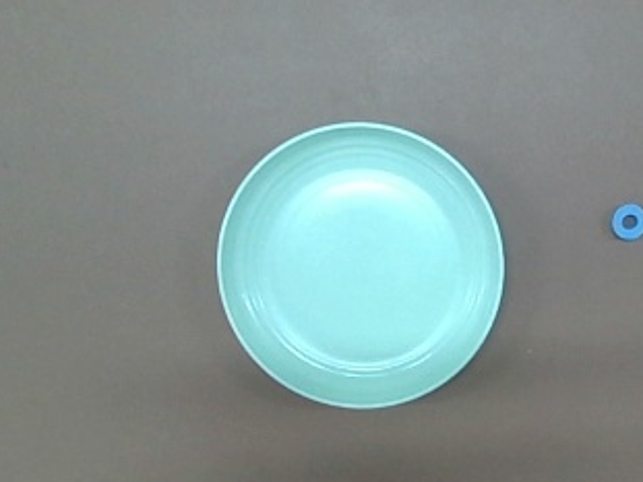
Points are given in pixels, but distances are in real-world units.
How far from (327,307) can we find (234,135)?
0.137 meters

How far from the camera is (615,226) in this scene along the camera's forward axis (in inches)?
21.70

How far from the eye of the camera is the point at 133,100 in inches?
23.20

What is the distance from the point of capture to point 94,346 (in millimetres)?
607

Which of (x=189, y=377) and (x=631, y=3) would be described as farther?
(x=189, y=377)

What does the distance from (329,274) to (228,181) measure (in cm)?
9.7

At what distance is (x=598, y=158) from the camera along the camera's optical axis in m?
0.554

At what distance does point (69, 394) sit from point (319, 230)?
0.733 ft

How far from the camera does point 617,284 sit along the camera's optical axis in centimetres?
55.8

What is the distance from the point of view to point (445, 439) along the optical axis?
58.1 centimetres

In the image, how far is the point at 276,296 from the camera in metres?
0.581

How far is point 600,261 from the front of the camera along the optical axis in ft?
1.832

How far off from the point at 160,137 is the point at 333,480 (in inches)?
10.97

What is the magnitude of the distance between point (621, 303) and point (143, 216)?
0.349 meters

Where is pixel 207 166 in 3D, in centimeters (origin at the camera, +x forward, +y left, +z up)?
(58.7, 7.8, 5.1)

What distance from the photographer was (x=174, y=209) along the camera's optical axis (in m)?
0.592

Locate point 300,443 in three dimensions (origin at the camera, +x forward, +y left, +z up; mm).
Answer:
(594, 15, -151)

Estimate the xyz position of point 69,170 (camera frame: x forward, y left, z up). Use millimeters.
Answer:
(599, 176, 48)

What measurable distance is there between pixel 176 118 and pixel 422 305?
216 millimetres

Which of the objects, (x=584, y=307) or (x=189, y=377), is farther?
(x=189, y=377)
